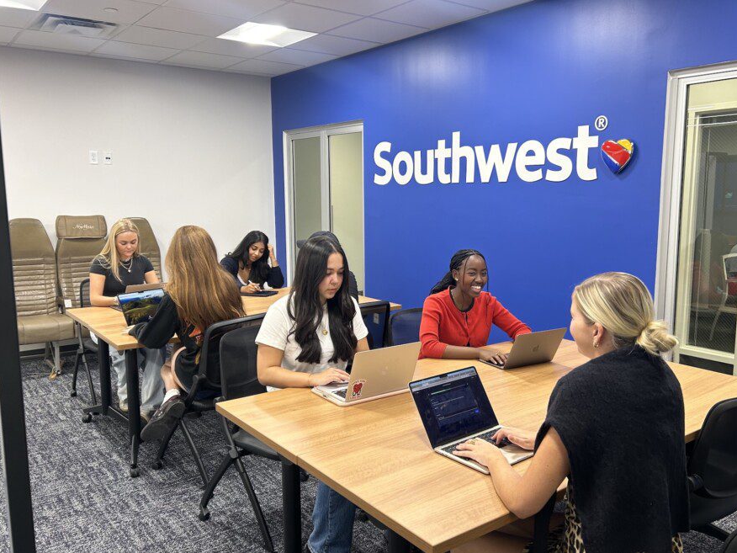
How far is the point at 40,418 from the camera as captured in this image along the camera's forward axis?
4.26 meters

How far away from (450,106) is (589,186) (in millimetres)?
1451

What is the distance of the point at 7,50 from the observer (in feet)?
18.5

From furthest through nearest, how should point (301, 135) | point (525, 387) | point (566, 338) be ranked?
point (301, 135) > point (566, 338) > point (525, 387)

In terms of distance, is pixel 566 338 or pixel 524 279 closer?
pixel 566 338

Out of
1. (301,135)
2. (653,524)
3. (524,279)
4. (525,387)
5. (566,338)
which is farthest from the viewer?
(301,135)

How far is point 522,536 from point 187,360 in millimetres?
2057

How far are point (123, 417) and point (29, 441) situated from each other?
1.88ft

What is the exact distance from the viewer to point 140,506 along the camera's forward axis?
3036 millimetres

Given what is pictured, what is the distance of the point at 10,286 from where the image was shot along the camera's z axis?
724 millimetres

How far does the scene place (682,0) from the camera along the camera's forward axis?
338 cm

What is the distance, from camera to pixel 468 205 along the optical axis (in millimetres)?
4840

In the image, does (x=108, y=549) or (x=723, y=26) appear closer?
(x=108, y=549)

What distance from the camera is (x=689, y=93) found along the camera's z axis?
3.48 m

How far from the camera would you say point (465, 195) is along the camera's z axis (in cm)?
486

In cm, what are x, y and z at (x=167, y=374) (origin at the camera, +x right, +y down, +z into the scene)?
(-114, 55, 353)

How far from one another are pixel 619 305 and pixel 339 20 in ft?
12.7

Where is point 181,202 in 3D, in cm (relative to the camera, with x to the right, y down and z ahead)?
(-200, -79, 666)

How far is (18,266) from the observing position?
17.7 ft

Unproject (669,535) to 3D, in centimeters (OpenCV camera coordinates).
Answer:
(72, 62, 145)

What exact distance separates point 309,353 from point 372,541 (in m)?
0.89

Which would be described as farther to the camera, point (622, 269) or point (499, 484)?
point (622, 269)

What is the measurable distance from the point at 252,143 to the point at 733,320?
209 inches
